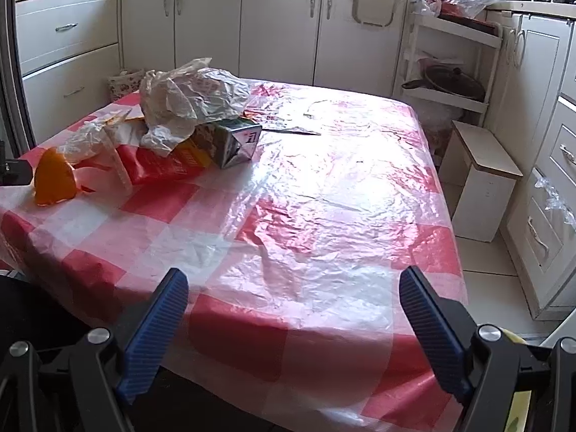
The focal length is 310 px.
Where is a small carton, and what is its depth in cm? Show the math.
Pixel: (234, 146)
Opposite edges: (201, 149), (260, 135)
Size in the image = √((260 - 201)² + (149 - 135)²) = 61 px
Actual size ≈ 6.0 cm
Depth = focal length · actual size / size in the image = 310 · 6.0 / 61 = 30.5 cm
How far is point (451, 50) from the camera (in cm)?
111.9
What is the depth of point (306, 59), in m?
1.318
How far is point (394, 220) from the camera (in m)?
0.245
